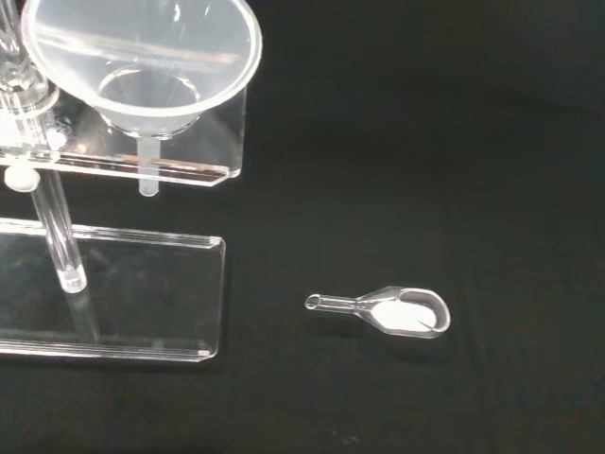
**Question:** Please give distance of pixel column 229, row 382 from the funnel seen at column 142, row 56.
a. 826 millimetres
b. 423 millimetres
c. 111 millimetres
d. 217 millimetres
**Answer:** d

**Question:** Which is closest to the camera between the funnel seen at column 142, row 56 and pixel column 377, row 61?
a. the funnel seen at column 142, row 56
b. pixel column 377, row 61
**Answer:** a

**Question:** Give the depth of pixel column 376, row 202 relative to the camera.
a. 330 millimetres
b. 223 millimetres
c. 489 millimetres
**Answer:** c

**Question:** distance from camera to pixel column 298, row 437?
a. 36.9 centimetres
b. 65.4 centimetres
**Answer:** a

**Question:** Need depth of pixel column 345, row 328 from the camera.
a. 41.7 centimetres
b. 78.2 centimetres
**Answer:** a

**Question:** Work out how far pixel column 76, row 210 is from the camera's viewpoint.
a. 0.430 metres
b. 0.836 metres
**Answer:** a

